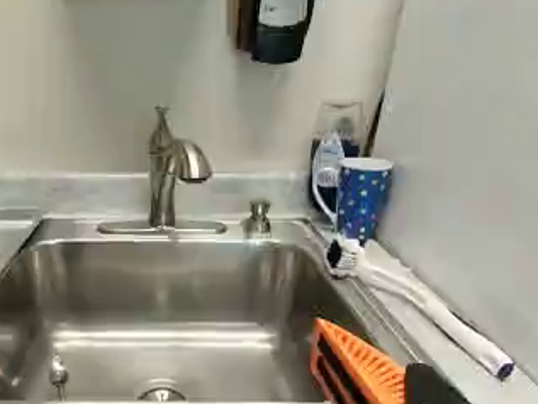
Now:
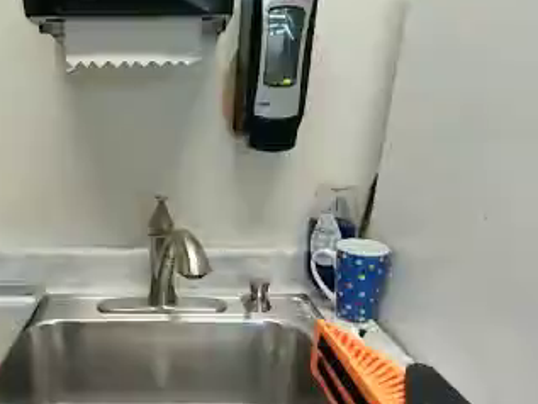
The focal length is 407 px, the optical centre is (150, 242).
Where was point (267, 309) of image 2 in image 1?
[266, 230]
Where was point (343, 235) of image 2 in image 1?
[347, 154]
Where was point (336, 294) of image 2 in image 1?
[338, 213]
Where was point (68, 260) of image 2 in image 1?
[67, 184]
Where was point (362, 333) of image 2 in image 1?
[362, 250]
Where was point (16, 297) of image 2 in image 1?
[15, 221]
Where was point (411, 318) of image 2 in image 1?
[412, 231]
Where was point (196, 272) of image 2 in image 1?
[196, 176]
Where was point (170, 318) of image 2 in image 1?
[170, 238]
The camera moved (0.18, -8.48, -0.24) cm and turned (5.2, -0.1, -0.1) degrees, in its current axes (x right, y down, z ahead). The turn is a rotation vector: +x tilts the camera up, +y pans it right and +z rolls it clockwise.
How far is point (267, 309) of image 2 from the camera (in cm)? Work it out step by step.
Match in image 1: (266, 230)
Lens distortion: small
Without the rotation = (266, 230) rotated by (-5.2, 0.1, 0.1) degrees = (267, 267)
Shift in y = 267 - 309 = -42 px
Pixels from centre = 267 - 242 = 25 px
Depth = (focal length × move down - pixels from centre × move ahead) / shift = (407 × (-8.48) - 25 × (-0.24)) / (-42) = (-3451.36 - (-6)) / (-42) = -3445.36 / (-42) = 82.0 cm
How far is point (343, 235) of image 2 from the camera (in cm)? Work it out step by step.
Match in image 1: (347, 154)
Lens distortion: small
Without the rotation = (347, 154) rotated by (-5.2, 0.1, 0.1) degrees = (345, 192)
Shift in y = 192 - 235 = -43 px
Pixels from centre = 192 - 242 = -50 px
Depth = (focal length × move down - pixels from centre × move ahead) / shift = (407 × (-8.48) - (-50) × (-0.24)) / (-43) = (-3451.36 - 12) / (-43) = -3463.36 / (-43) = 80.5 cm
